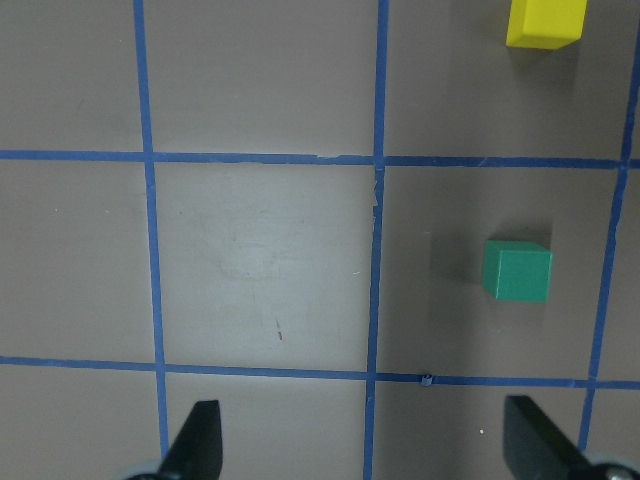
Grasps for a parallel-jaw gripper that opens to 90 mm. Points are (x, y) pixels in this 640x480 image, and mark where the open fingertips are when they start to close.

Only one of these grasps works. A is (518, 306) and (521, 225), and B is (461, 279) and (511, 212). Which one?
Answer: A

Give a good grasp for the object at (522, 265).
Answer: [[485, 297], [540, 235]]

